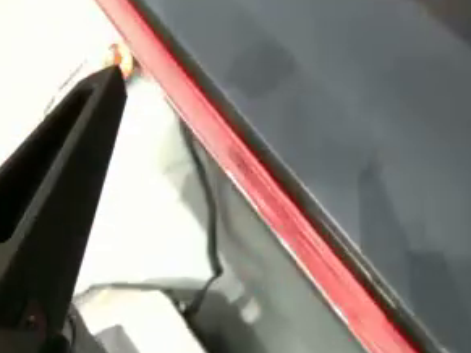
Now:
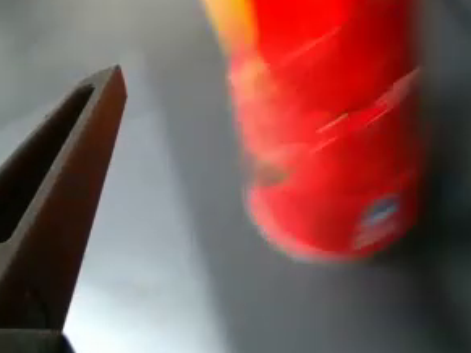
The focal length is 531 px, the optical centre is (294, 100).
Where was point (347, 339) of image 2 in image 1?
out of view
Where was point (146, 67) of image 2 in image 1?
out of view
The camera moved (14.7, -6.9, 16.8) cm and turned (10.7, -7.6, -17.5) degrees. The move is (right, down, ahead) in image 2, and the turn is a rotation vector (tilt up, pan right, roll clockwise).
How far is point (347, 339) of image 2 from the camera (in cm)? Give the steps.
Match in image 1: out of view, so can't triangulate
Depth ~ 18.2 cm
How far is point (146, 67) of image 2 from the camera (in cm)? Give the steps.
Match in image 1: out of view, so can't triangulate
Depth ~ 26.2 cm
